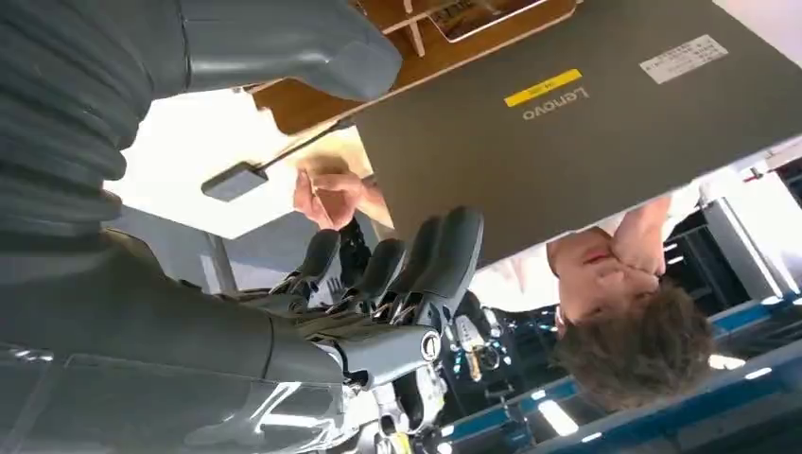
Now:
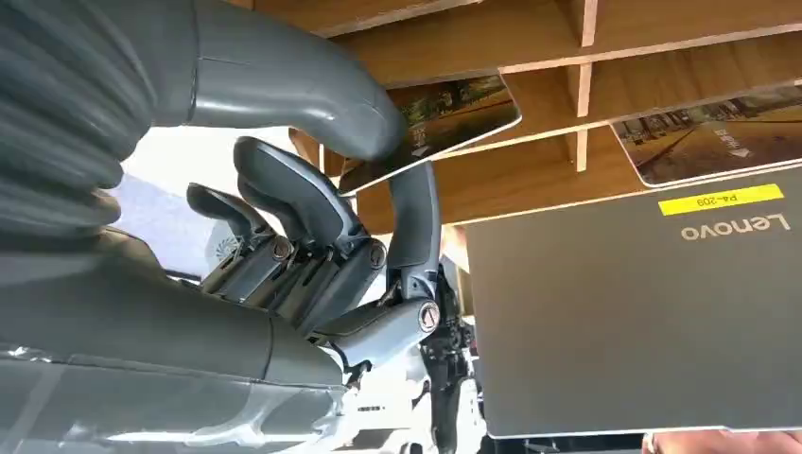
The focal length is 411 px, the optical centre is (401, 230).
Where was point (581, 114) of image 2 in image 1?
[408, 10]
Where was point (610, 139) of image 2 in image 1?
[438, 33]
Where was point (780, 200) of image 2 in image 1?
[580, 78]
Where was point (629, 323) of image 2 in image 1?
[501, 186]
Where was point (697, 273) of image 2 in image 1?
[538, 140]
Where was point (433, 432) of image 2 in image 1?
[400, 400]
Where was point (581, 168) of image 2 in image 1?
[422, 53]
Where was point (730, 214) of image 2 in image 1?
[551, 95]
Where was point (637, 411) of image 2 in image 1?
[517, 240]
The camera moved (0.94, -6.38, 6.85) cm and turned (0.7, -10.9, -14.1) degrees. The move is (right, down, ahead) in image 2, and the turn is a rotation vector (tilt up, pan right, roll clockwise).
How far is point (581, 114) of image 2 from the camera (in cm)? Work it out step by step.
In image 1: (408, 10)
Lens distortion: small
Corrected for the turn = (408, 10) rotated by (-0.7, 10.9, 14.1) degrees = (541, 27)
Parallax in y = 27 - 114 = -87 px
Pixels from centre = 27 - 230 = -203 px
Depth = (focal length · move down - pixels from centre · move ahead) / parallax = (411 · (-6.38) - (-203) · 6.85) / (-87) = (-2622.18 - (-1390.55)) / (-87) = -1231.63 / (-87) = 14.2 cm
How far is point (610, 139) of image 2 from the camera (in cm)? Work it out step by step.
In image 1: (438, 33)
Lens distortion: small
Corrected for the turn = (438, 33) rotated by (-0.7, 10.9, 14.1) degrees = (567, 55)
Parallax in y = 55 - 139 = -84 px
Pixels from centre = 55 - 230 = -175 px
Depth = (focal length · move down - pixels from centre · move ahead) / parallax = (411 · (-6.38) - (-175) · 6.85) / (-84) = (-2622.18 - (-1198.75)) / (-84) = -1423.43 / (-84) = 16.9 cm
